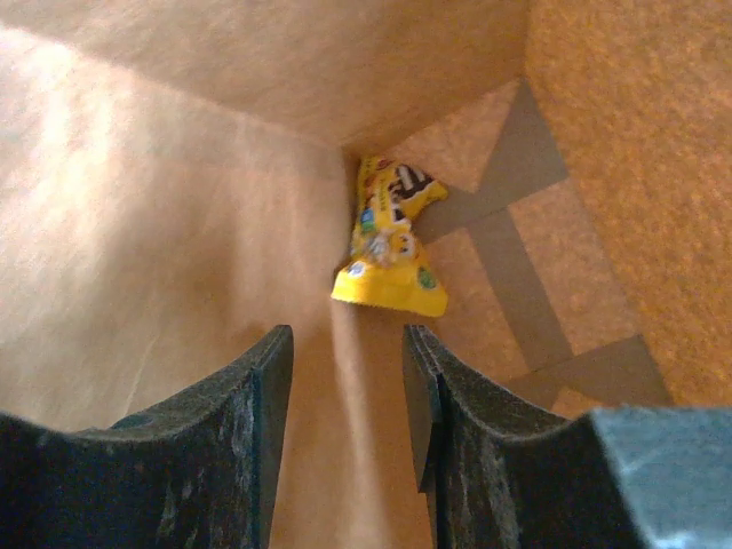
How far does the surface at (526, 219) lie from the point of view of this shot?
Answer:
Looks like 11.7in.
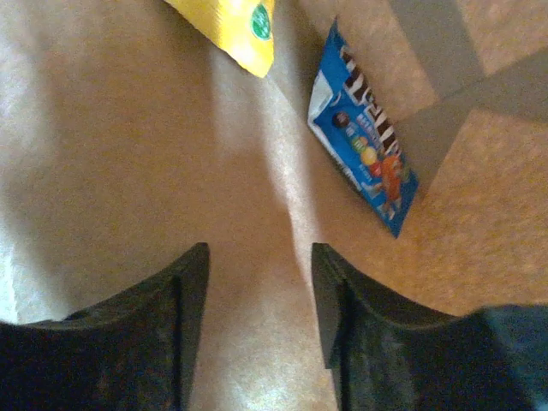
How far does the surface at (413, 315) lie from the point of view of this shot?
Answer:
Looks like 2.7in.
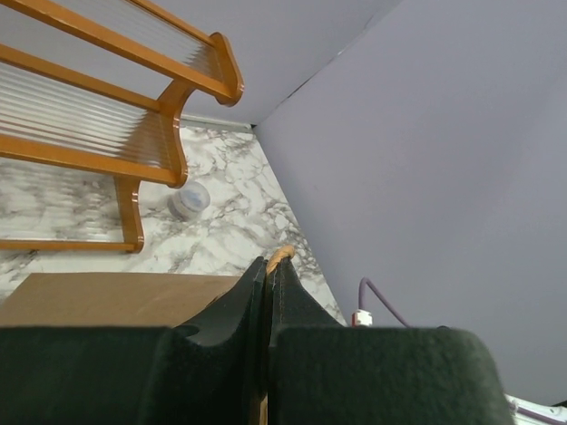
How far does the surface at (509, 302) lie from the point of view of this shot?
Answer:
Looks like 29.1in.
